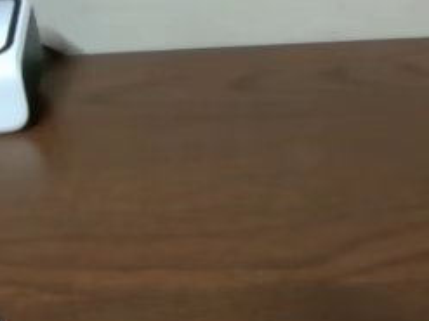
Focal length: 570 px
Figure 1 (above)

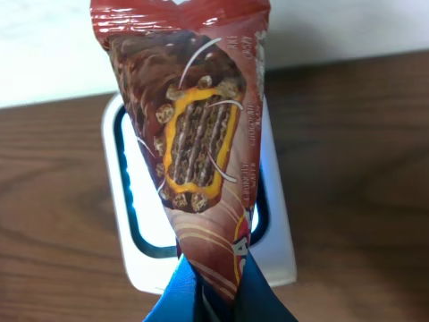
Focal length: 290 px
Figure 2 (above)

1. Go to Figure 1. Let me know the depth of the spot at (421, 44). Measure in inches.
23.1 in.
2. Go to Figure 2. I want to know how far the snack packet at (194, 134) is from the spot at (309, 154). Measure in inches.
6.8 in.
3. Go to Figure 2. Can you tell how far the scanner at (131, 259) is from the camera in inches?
6.0 in.
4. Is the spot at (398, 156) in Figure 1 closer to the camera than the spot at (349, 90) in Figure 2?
No.
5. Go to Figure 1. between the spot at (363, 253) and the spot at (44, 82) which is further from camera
The spot at (44, 82).
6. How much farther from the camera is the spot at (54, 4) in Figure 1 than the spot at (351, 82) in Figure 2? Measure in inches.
14.3 in.
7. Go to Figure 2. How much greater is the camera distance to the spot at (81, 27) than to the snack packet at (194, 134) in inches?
4.9 in.
